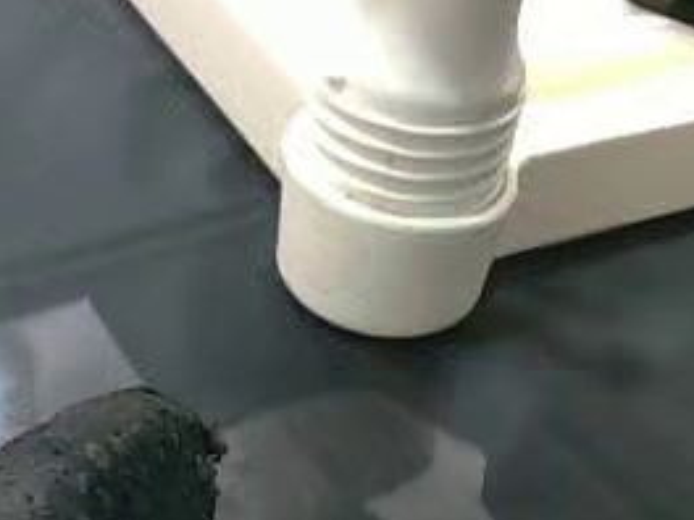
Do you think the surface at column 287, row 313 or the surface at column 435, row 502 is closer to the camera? The surface at column 435, row 502.
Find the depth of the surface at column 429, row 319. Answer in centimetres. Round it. 26 cm.
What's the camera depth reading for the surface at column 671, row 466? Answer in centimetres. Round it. 25 cm.
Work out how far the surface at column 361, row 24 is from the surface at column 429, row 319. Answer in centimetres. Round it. 8 cm.
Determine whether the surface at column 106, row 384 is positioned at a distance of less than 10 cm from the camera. No.
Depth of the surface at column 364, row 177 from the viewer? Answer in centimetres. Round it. 24 cm.
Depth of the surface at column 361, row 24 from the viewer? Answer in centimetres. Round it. 23 cm.
